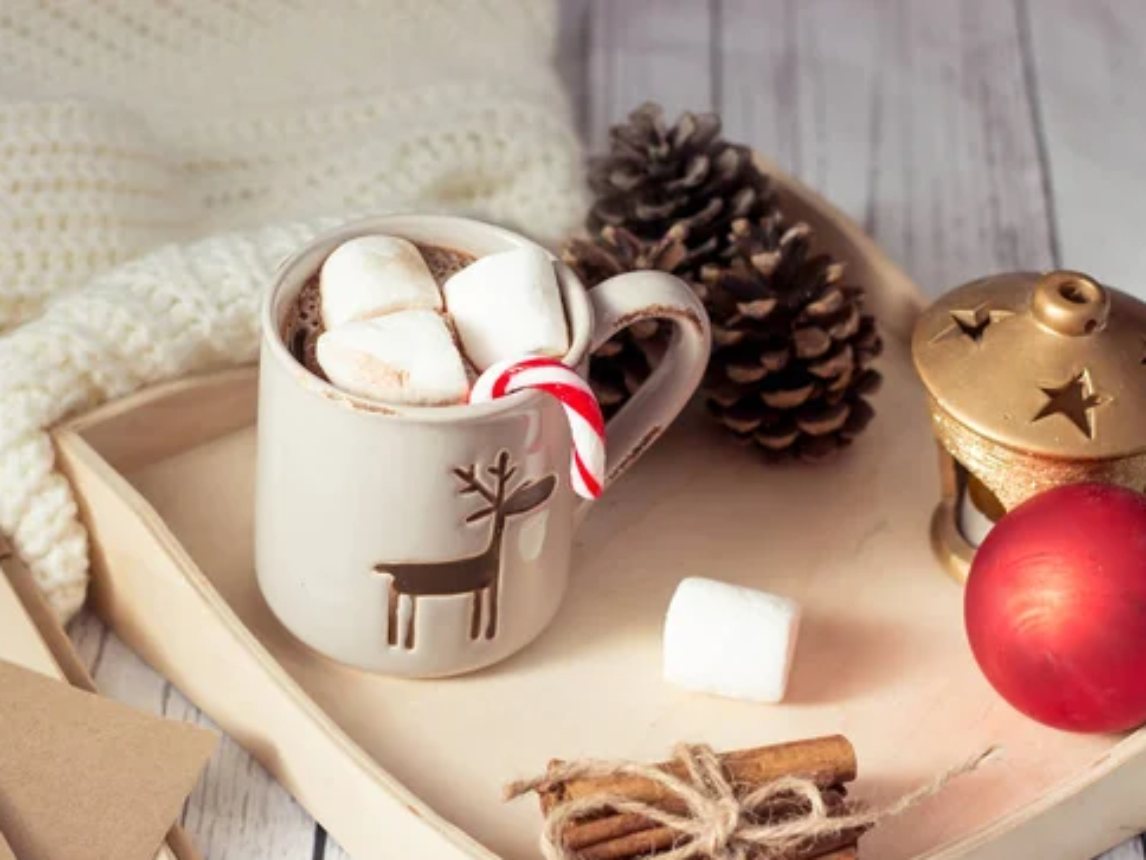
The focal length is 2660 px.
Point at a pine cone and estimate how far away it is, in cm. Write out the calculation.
Position in the image: (659, 223)
Edge pixels: (604, 415), (697, 117)
Size in the image = sqrt((697 - 604)**2 + (415 - 117)**2) = 312 px
Real size ~ 9.5 cm
Distance = focal length * real size / size in the image = 2660 * 9.5 / 312 = 81.0 cm
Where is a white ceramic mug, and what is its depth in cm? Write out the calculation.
Position in the image: (441, 477)
Edge pixels: (280, 619), (673, 278)
Size in the image = sqrt((673 - 280)**2 + (619 - 278)**2) = 520 px
Real size ~ 13.4 cm
Distance = focal length * real size / size in the image = 2660 * 13.4 / 520 = 68.5 cm
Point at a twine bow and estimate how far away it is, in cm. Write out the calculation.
Position in the image: (709, 820)
Edge pixels: (505, 797), (993, 754)
Size in the image = sqrt((993 - 505)**2 + (797 - 754)**2) = 490 px
Real size ~ 12.1 cm
Distance = focal length * real size / size in the image = 2660 * 12.1 / 490 = 65.7 cm
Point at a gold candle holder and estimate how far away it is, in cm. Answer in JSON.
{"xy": [1045, 394], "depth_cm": 70.9}
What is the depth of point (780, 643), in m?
0.71
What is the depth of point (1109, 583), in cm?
67.3
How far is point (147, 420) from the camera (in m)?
0.77
